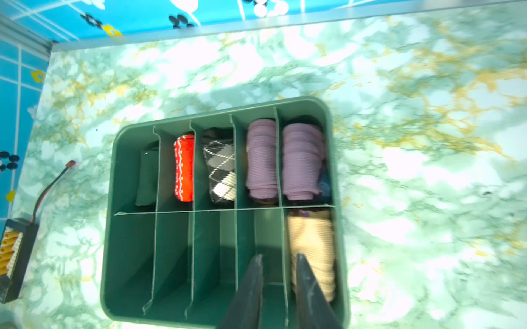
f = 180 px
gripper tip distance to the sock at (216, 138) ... 202 millimeters
